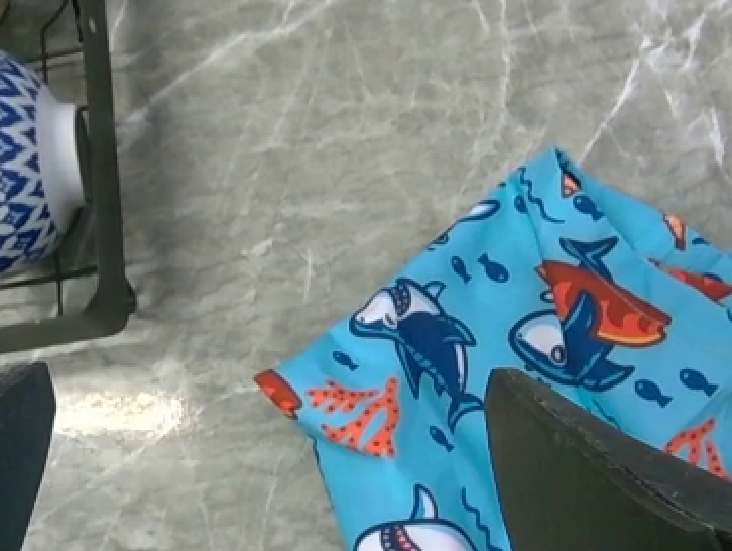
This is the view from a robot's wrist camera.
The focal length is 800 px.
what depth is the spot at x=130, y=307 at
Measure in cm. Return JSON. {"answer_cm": 39.8}
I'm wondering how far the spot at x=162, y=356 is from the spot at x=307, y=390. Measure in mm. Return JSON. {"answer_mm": 95}
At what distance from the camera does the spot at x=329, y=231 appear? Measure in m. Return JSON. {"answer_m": 0.418}
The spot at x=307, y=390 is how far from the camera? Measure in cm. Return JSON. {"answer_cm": 34.8}
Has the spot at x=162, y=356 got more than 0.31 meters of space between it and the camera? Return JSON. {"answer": true}
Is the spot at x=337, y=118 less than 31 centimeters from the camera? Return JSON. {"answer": false}
